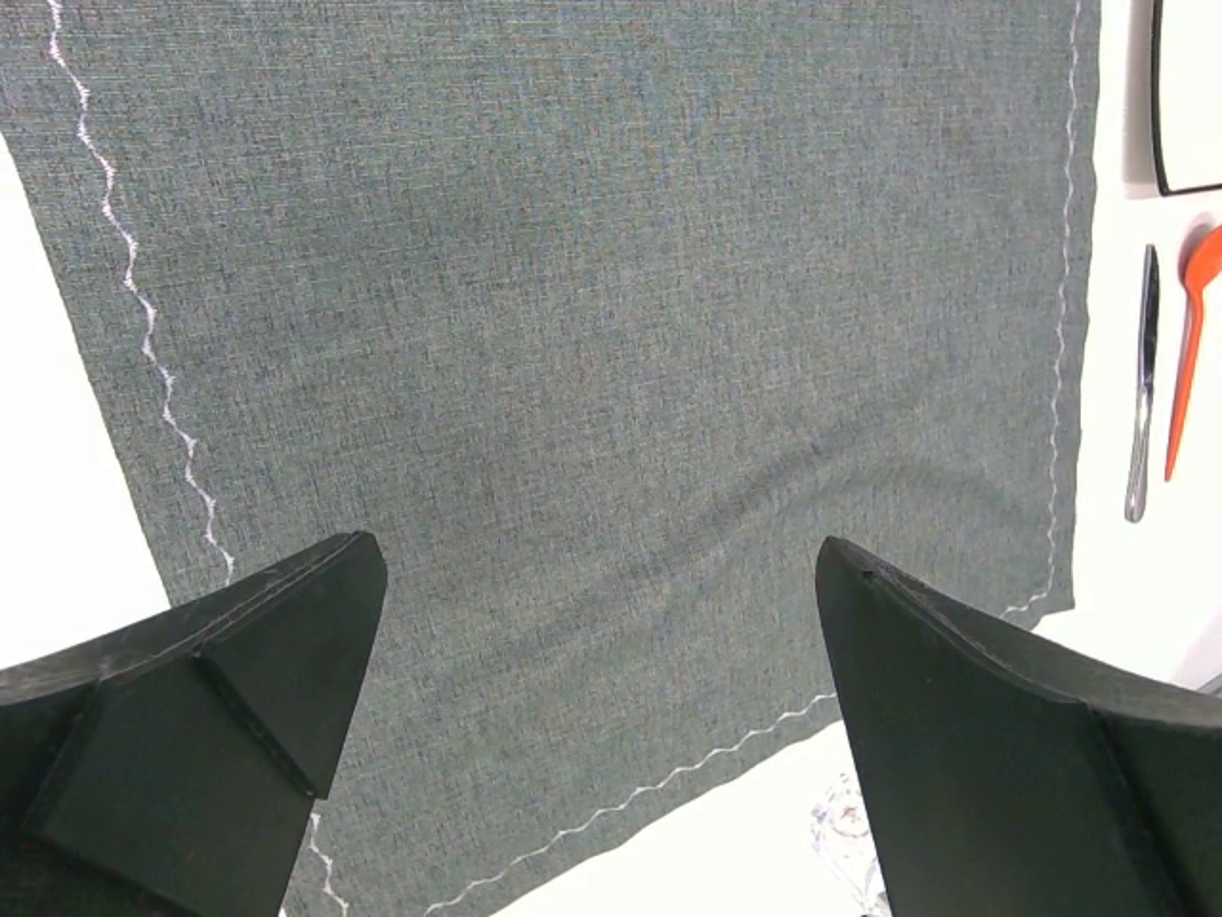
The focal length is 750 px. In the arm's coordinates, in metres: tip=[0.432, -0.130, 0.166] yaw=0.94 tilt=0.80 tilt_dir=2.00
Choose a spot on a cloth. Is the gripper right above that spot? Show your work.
Cloth: at (608, 304)
Spot straight below the gripper: (434, 432)
Error right in the image ≈ 0.072 m
Error up in the image ≈ 0.047 m
Image right, in the arm's axes = (cos(yaw), sin(yaw)) = (cos(0.94), sin(0.94)) = (0.590, 0.808)
Image up, in the arm's axes = (-sin(yaw), cos(yaw)) = (-0.808, 0.590)
Move = error right · image right + error up · image up = 0.072 · (0.590, 0.808) + 0.047 · (-0.808, 0.590) = (0.005, 0.086) m
Goal = tip + move = (0.432, -0.130) + (0.005, 0.086) = (0.437, -0.044) m
Length of the move = √(0.005² + 0.086²) = 0.086 m
Lined up (within 0.02 m)? 0.086 ≥ 0.02, so no
